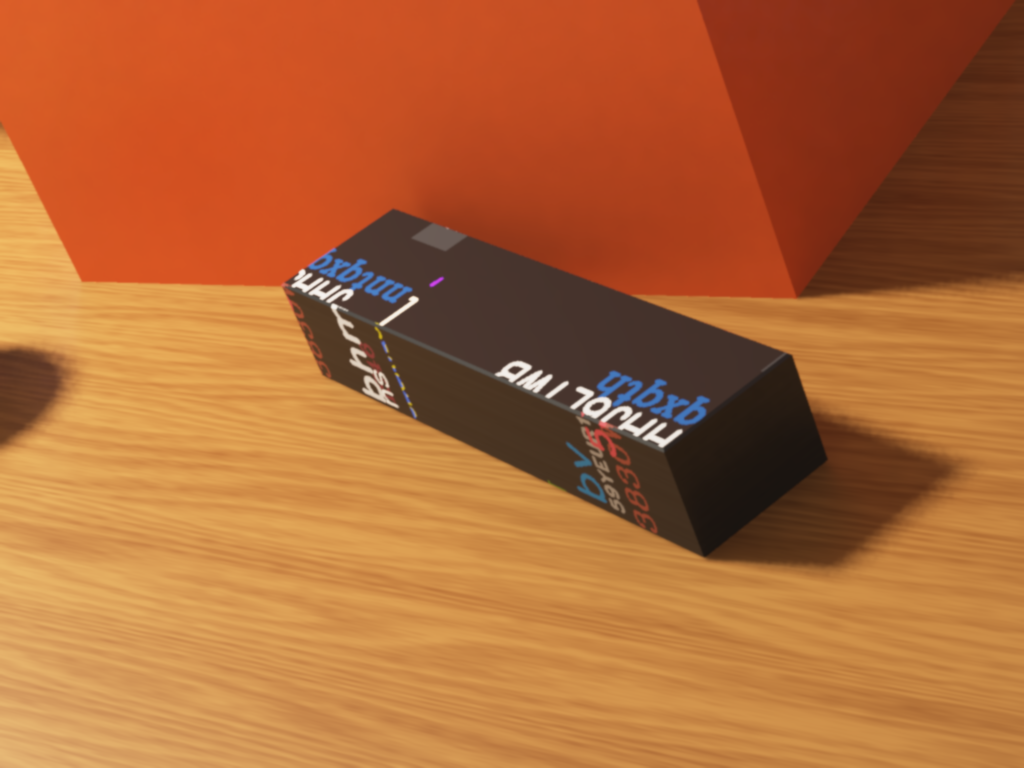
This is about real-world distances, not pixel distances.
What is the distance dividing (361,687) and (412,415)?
124 mm

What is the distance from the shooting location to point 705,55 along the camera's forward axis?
0.73 meters

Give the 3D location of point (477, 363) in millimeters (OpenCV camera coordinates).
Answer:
(-10, -6, 727)

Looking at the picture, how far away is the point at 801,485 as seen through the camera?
0.69 m

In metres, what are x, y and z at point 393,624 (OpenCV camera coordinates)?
(-0.032, 0.065, 0.702)

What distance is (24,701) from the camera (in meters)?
0.73

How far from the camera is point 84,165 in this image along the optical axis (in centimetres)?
90.3

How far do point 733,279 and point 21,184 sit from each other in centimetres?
37.6

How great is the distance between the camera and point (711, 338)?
0.70 meters

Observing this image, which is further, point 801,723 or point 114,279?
point 114,279

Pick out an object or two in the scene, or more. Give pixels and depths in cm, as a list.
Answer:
- box [562, 377]: 70.5 cm

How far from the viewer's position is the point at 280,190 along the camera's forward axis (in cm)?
85.8

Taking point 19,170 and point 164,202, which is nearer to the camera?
point 164,202

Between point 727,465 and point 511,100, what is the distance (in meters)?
0.16

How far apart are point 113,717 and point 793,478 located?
19.7 centimetres

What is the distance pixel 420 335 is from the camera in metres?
0.75

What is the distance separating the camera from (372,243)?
0.81 meters

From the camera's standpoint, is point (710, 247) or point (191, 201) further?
point (191, 201)
